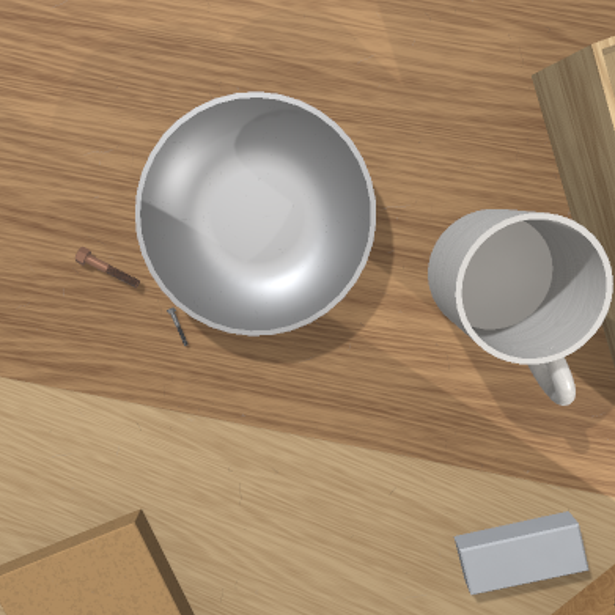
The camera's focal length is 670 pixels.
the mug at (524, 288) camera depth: 41.1 cm
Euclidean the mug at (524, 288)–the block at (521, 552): 16.4 cm
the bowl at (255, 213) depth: 40.2 cm
